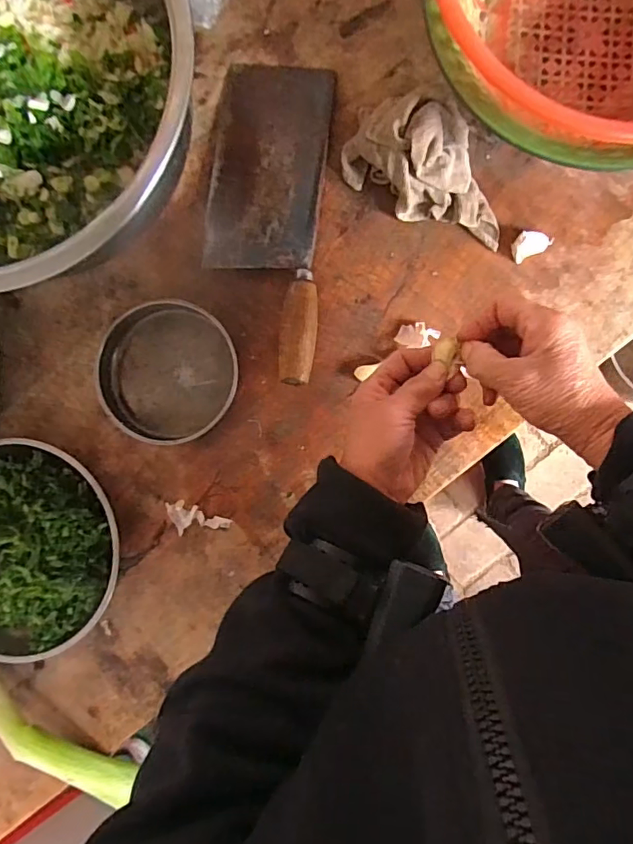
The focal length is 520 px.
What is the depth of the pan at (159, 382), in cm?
47.3
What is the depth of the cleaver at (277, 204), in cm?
46.5
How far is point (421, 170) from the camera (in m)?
0.42
